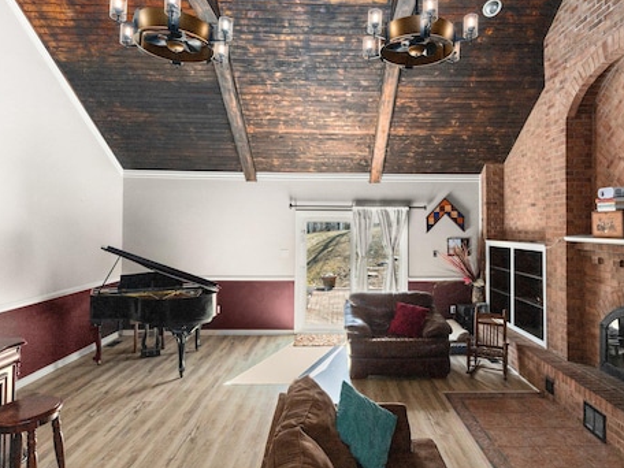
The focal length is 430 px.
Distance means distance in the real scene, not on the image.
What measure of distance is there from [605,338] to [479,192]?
3.24 metres

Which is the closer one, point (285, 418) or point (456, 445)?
point (285, 418)

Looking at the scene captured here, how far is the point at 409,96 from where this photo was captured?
5.19 m

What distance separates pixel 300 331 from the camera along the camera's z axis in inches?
273

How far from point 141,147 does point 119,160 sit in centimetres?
62

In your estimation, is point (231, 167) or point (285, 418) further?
point (231, 167)

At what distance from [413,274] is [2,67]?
5785 mm

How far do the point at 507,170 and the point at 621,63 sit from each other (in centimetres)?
263

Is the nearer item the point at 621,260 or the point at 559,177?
the point at 621,260

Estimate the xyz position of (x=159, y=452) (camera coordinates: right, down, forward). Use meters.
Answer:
(-1.17, 1.68, 3.47)

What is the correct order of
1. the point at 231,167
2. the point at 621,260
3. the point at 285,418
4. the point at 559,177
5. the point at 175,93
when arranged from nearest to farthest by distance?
1. the point at 285,418
2. the point at 621,260
3. the point at 559,177
4. the point at 175,93
5. the point at 231,167

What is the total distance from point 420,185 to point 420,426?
4.02 meters

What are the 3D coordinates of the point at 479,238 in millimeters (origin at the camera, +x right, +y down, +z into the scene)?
(2699, 74, 6680)

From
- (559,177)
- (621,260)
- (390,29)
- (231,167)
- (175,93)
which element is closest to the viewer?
(390,29)

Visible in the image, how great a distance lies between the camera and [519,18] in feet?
14.3

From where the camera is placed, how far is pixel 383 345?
15.7ft

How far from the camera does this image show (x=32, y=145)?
15.7 ft

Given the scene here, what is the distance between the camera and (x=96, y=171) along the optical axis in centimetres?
619

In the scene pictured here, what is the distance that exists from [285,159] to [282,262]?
1.64m

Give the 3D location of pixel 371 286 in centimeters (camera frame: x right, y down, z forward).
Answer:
(101, 88, 713)

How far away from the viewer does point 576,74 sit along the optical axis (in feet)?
13.0

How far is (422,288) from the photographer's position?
6862mm

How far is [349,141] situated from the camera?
605 centimetres
